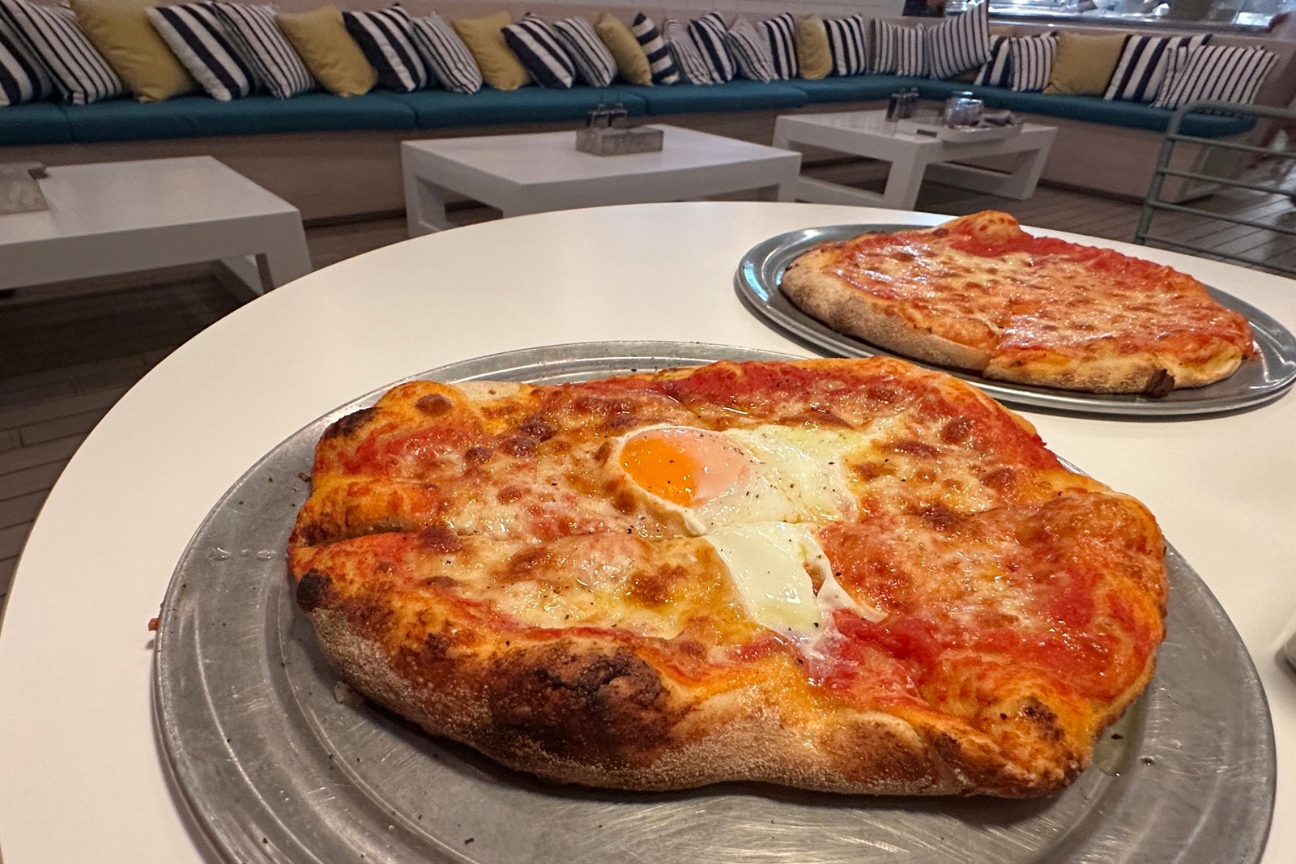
What would the striped pillow at 1216,75 measure tip to tip (meters)?
0.50 m
How much is the width of the yellow pillow at 1085,62 (meters)?
0.44 m
Estimate the true distance between the striped pillow at 1216,75 and the blue and white striped pillow at 446,54. Give it in meters.
3.18 m
